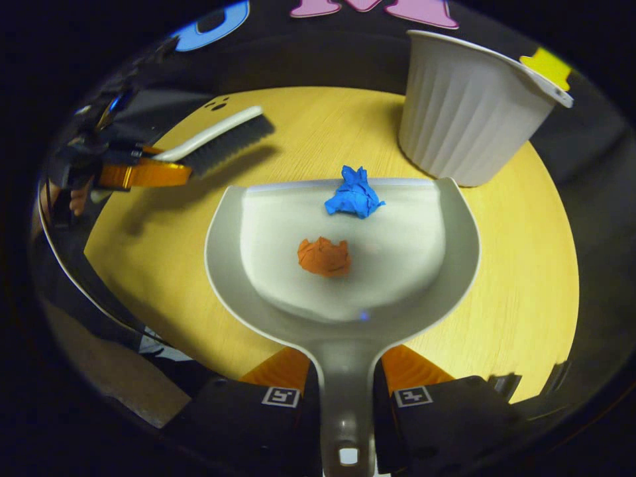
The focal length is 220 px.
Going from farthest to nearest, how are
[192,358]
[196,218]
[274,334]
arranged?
[196,218] → [192,358] → [274,334]

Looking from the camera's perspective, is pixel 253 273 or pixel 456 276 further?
pixel 253 273

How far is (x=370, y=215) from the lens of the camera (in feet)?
0.601

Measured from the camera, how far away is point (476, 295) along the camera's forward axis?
16.3 cm

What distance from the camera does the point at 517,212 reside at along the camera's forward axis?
0.630 feet

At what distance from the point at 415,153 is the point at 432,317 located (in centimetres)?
22.9

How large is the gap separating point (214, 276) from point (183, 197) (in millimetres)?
227

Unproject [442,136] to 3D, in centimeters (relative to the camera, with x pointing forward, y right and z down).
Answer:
(17.4, 12.9, -12.7)

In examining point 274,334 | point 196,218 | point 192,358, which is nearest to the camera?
point 274,334

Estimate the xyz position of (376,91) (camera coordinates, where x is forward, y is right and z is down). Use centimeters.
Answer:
(38.1, 12.5, -41.0)

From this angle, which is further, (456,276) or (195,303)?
(195,303)

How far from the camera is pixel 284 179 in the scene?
264mm

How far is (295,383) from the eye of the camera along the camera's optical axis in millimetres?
79

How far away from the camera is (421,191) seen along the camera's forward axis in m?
0.177

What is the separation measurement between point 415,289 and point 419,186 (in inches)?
4.16

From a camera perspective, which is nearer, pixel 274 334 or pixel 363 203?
pixel 274 334

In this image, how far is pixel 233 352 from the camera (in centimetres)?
17.5

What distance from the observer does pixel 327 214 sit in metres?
0.191

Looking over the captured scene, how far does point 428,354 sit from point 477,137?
0.244 metres

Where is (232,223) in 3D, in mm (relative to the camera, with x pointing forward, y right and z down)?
(186, -81, -16)

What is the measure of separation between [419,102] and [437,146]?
6.3 cm

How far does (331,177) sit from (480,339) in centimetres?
27.2

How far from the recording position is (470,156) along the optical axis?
168 millimetres
